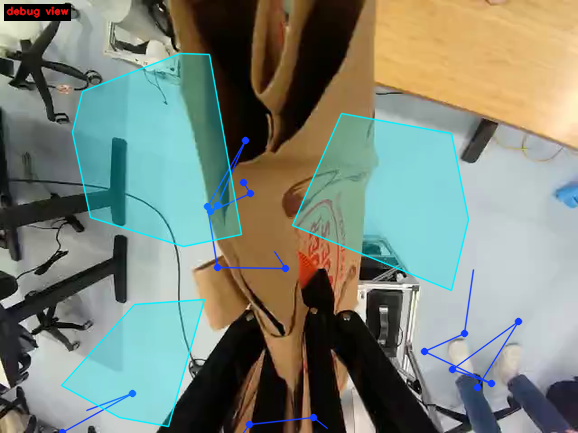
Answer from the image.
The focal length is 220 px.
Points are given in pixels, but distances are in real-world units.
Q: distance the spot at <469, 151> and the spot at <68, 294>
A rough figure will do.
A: Somewhere around 2.3 metres.
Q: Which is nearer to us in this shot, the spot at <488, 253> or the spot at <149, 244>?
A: Pretty sure it's the spot at <488, 253>.
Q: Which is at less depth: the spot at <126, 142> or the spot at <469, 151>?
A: the spot at <469, 151>
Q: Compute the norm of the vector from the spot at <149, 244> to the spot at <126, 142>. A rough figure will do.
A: Around 0.7 metres.
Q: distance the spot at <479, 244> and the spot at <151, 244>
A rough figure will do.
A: Estimated: 2.1 metres.
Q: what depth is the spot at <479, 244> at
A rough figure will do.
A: It's about 1.2 metres away.
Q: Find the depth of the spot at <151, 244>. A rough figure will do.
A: Approximately 1.5 metres.
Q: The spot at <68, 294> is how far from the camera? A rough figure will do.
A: It's 1.2 metres away.
